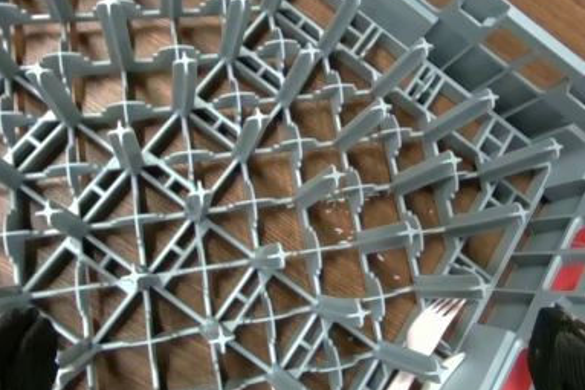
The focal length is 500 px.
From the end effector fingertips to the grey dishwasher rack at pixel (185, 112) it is 0.258 m.
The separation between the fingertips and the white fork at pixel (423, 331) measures 0.263 m.
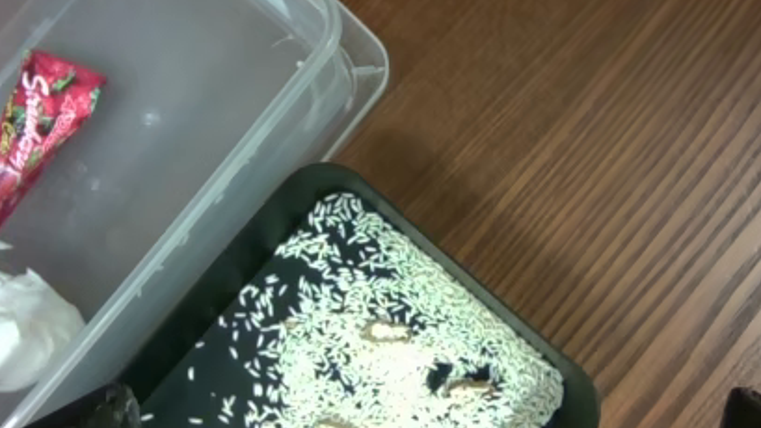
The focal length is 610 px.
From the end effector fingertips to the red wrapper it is 0.316 m.
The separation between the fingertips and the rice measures 0.228 m.
